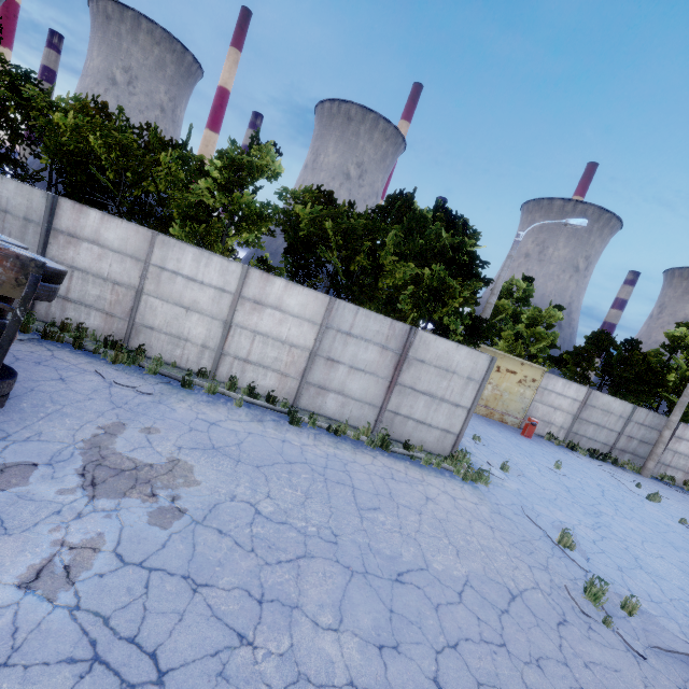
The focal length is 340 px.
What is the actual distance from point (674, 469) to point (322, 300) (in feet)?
84.1

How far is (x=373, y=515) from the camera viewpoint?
7.04 metres

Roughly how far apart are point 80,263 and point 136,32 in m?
98.9

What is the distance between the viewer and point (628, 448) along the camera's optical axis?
831 inches

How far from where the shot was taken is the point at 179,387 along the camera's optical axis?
9.54m

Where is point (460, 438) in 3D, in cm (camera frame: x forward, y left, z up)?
(1143, -384, -313)

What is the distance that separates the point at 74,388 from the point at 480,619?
903cm

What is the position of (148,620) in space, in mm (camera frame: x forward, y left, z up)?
(3729, 2126, -2989)

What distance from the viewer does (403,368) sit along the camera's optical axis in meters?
11.0

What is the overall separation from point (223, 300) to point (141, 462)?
18.2ft

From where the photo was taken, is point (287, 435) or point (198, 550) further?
point (287, 435)

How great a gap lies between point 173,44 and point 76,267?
327 feet

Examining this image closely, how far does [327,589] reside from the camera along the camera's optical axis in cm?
493

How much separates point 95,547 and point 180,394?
5128 mm

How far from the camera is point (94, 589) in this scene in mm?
3834

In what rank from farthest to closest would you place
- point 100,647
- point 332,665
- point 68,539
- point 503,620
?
point 503,620
point 68,539
point 332,665
point 100,647

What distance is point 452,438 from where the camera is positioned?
11.5 m

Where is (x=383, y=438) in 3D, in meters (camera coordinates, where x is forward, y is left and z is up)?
(10.41, -1.19, -2.85)

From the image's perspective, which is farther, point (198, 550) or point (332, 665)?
point (198, 550)

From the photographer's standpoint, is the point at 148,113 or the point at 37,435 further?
the point at 148,113

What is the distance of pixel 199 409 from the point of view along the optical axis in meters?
8.71

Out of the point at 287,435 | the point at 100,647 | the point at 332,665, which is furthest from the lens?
the point at 287,435

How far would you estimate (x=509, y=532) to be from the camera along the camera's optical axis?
8.37 m
